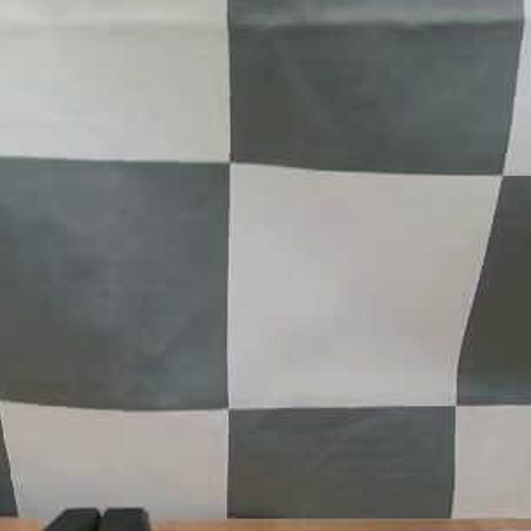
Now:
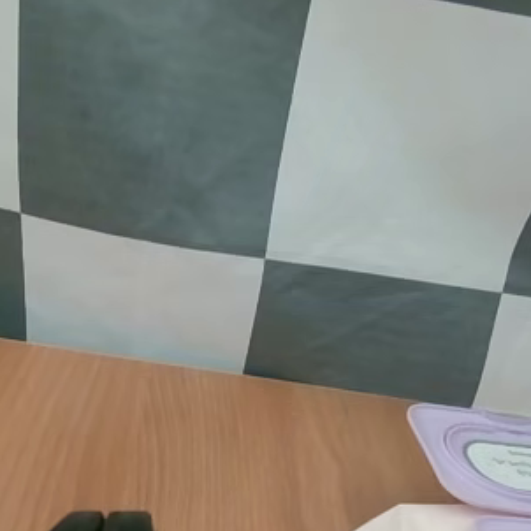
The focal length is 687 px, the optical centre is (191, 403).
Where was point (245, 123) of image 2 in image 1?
[190, 294]
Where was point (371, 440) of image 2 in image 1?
out of view
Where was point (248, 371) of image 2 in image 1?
[232, 515]
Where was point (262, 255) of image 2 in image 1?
[226, 406]
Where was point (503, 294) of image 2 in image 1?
[457, 406]
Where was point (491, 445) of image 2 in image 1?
out of view
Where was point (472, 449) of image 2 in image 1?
out of view
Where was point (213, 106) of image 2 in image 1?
[159, 283]
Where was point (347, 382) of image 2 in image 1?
[327, 510]
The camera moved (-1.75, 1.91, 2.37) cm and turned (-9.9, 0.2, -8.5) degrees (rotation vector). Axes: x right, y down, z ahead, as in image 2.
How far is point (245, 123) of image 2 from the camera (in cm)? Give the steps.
Match in image 1: (190, 294)
Lens distortion: small
Without the rotation = (190, 294) rotated by (9.9, -0.2, 8.5) degrees = (213, 169)
Disparity in y = 169 - 123 = 46 px
Pixels from centre = 169 - 403 = -234 px
Depth = (focal length × move down - pixels from centre × move ahead) / disparity = (687 × 1.91 - (-234) × 2.37) / 46 = (1312.17 - (-554.58)) / 46 = 1866.75 / 46 = 40.6 cm
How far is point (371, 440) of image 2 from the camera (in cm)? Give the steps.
Match in image 1: out of view, so can't triangulate
Depth by eye ≈ 41.1 cm
